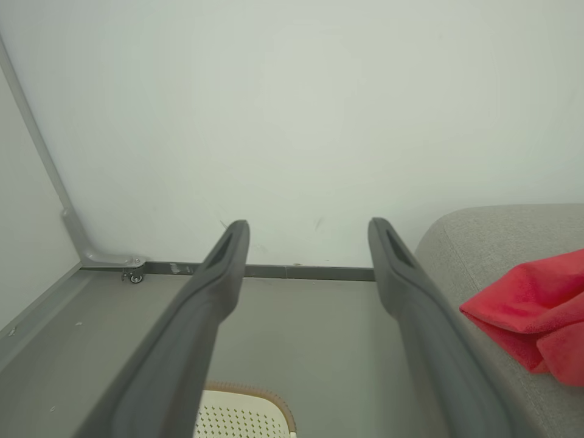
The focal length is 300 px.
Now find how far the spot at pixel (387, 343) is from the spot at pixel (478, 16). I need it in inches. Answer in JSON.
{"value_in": 28.3}
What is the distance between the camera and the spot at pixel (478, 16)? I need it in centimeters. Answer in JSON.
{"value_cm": 57.1}
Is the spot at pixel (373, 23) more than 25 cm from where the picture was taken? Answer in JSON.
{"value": true}
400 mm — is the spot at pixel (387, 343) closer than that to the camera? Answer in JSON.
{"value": false}
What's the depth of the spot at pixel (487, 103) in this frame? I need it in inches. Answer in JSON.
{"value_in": 25.2}
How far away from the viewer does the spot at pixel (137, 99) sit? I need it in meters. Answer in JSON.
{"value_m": 0.786}
